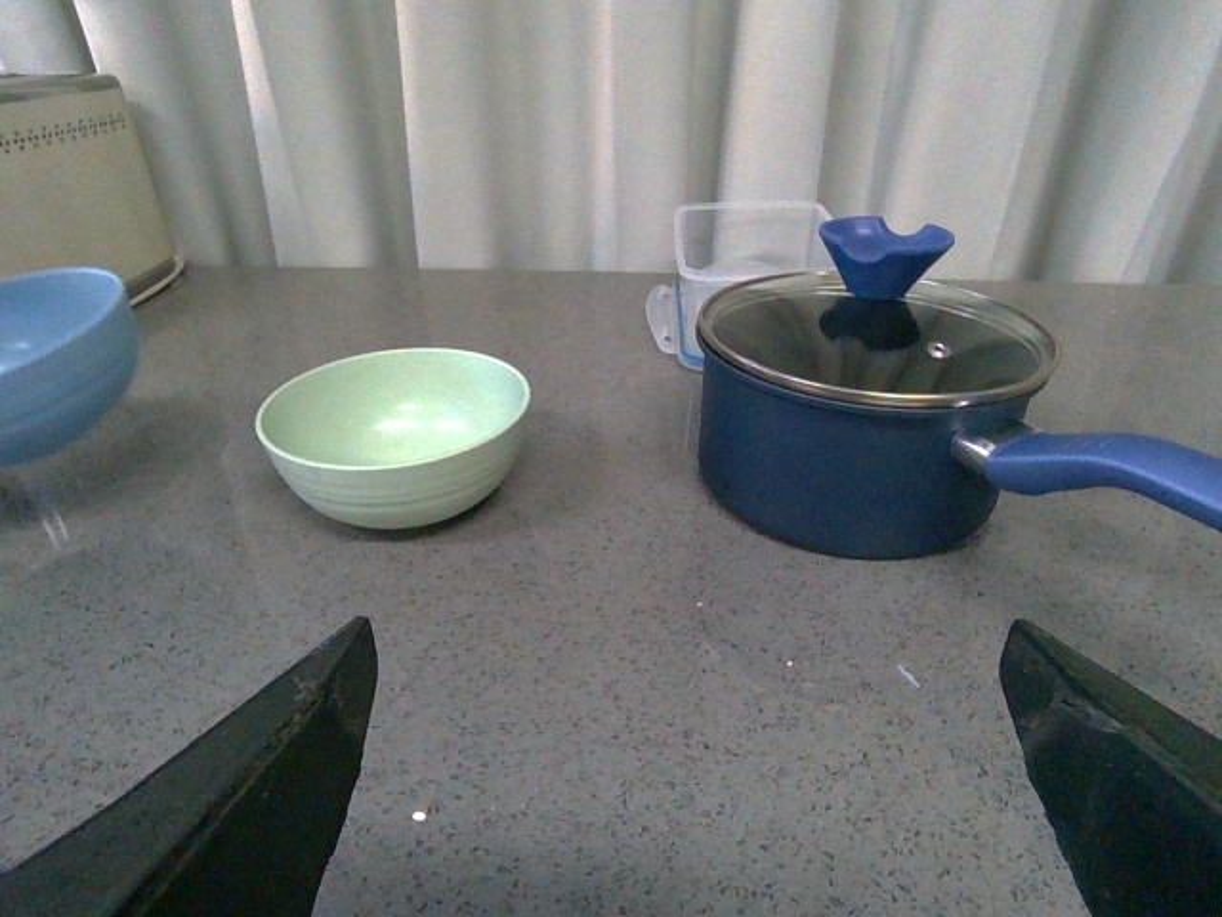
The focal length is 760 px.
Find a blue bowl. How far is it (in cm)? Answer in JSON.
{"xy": [69, 342], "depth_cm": 33.3}
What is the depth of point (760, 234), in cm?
72.9
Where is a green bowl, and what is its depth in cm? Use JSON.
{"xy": [388, 438], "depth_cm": 43.7}
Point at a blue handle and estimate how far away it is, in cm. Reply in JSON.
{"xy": [1177, 476], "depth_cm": 25.1}
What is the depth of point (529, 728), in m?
0.28
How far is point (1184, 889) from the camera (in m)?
0.07
